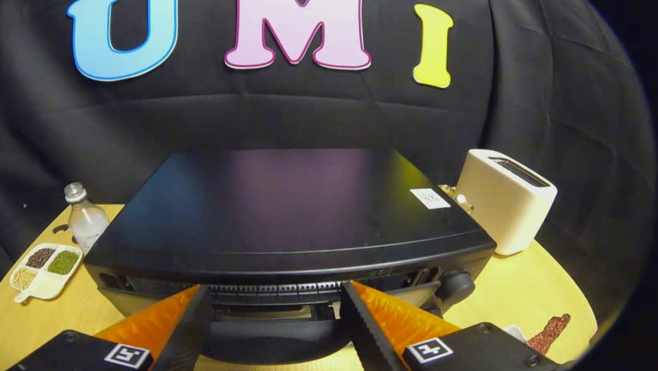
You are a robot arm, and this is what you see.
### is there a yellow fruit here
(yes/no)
no

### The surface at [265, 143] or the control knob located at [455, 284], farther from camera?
surface at [265, 143]

